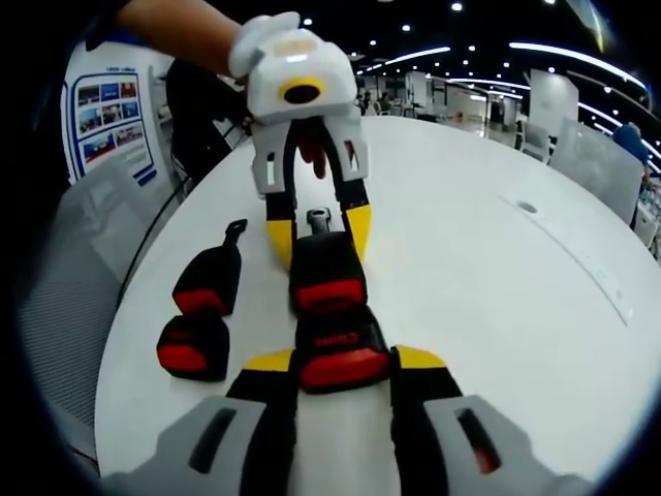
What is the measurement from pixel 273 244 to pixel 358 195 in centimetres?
10.6

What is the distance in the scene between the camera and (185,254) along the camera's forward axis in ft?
0.73

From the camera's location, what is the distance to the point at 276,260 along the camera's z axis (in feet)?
0.66

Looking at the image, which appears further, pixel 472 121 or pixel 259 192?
pixel 472 121

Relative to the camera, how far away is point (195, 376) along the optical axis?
3.98 inches

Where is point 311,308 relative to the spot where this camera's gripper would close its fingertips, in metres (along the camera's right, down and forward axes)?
(-0.021, -0.028, 0.007)

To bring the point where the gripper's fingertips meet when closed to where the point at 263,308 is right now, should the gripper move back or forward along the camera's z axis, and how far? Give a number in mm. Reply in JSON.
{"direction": "forward", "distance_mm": 33}

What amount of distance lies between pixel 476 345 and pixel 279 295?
15.2 cm

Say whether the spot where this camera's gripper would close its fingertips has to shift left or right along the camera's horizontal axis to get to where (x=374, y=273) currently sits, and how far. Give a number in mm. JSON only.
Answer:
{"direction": "right", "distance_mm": 25}

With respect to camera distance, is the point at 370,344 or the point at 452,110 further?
the point at 452,110

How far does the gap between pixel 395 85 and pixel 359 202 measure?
632.2 cm

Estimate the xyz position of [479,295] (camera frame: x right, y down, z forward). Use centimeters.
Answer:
(11.3, 3.3, 14.7)

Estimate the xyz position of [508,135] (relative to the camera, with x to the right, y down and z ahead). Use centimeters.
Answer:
(406.1, -281.7, 344.2)

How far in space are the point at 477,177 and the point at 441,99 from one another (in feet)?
20.12

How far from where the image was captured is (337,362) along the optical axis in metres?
0.10

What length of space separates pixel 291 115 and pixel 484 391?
0.22 meters

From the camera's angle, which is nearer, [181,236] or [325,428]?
[325,428]

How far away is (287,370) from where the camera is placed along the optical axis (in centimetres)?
8.3

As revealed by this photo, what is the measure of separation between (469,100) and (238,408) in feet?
21.88

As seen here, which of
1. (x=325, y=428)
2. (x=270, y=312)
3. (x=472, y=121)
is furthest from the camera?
(x=472, y=121)

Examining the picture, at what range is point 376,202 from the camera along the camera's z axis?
273 mm

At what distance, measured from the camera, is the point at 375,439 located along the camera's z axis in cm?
8.3

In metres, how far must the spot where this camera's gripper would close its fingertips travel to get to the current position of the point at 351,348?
0.03

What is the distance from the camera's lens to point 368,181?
1.084ft

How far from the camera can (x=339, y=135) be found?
15.0cm

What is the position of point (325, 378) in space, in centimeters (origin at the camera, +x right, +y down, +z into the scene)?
(-0.6, 6.2, 9.6)

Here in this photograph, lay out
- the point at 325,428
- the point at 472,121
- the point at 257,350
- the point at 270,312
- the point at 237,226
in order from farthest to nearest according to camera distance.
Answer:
the point at 472,121, the point at 237,226, the point at 270,312, the point at 257,350, the point at 325,428
